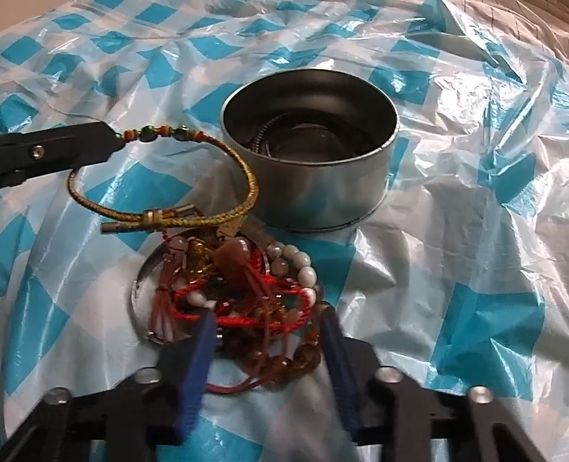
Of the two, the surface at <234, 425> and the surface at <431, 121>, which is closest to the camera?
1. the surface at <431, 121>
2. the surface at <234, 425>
2
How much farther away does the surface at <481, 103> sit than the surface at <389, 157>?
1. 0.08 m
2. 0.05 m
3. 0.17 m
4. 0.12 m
1
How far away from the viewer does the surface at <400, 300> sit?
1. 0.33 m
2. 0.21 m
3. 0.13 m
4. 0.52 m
3
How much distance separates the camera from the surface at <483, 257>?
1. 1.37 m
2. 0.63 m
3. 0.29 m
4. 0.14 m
4
